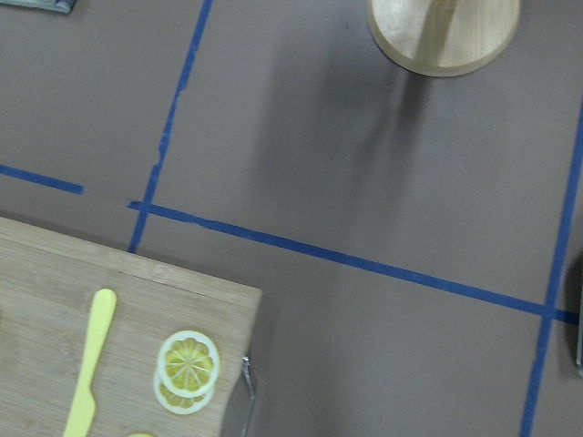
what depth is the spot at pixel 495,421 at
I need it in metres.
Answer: Close to 0.379 m.
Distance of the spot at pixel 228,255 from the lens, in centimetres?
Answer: About 41.9 cm from the camera.
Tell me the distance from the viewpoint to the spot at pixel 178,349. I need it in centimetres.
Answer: I'd say 39.1 cm.
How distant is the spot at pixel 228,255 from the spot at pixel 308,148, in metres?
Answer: Looks like 0.134 m.
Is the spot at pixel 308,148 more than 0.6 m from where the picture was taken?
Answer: No.
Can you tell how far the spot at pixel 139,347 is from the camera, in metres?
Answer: Maybe 0.398 m.
